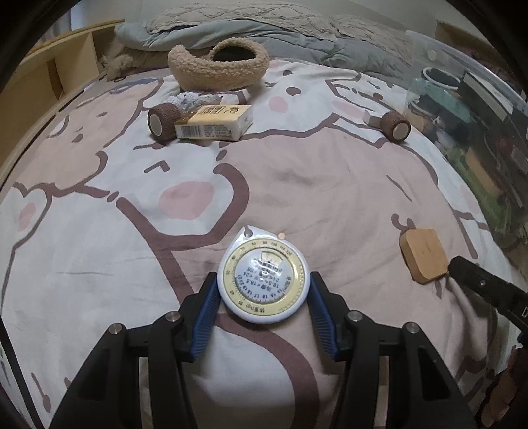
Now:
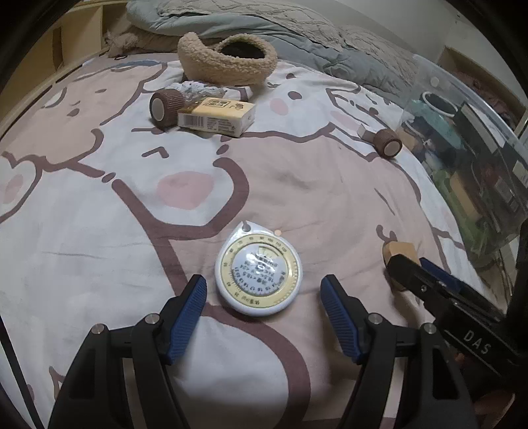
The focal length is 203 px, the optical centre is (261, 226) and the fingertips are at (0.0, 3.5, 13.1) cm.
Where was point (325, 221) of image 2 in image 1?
[333, 217]
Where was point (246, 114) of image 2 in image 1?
[241, 116]
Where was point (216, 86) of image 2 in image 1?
[211, 94]
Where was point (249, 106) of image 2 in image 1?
[244, 108]
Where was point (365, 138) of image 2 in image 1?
[372, 124]
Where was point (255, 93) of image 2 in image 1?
[253, 95]
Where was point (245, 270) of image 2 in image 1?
[248, 277]
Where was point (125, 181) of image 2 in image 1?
[128, 198]
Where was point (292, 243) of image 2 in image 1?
[297, 245]
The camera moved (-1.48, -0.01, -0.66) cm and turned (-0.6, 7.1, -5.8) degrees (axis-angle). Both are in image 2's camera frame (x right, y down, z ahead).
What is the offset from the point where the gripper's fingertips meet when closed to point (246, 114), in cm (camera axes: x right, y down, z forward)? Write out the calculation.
In image 1: (241, 116)
Lens distortion: too large to triangulate
Depth ≈ 18.4 cm
Right of the camera ≈ -1.6 cm
Down from the camera ≈ -11.4 cm
From the fingertips = (right, down, depth) − fingertips = (-1.6, -11.4, 18.4) − (0.0, 3.5, 13.1) = (-1.6, -14.9, 5.3) cm
Is that point where the fingertips would close? no
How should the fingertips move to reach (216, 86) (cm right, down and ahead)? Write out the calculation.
In image 1: (211, 94)
Lens distortion: too large to triangulate
Depth ≈ 21.2 cm
Right of the camera ≈ -5.8 cm
Down from the camera ≈ -18.0 cm
From the fingertips = (right, down, depth) − fingertips = (-5.8, -18.0, 21.2) − (0.0, 3.5, 13.1) = (-5.8, -21.5, 8.1) cm
Is that point where the fingertips would close? no
